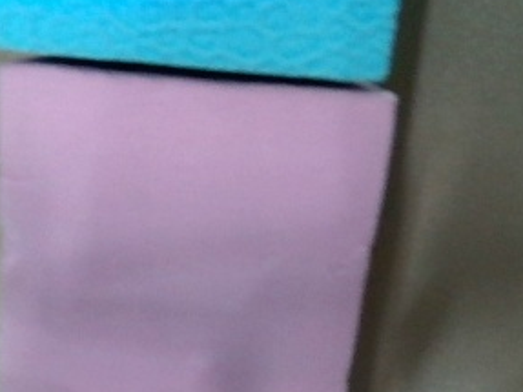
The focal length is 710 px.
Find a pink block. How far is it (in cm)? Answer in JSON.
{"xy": [188, 217], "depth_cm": 11.1}
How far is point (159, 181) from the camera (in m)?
0.109
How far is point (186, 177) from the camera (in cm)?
10.9
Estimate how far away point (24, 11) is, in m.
0.099
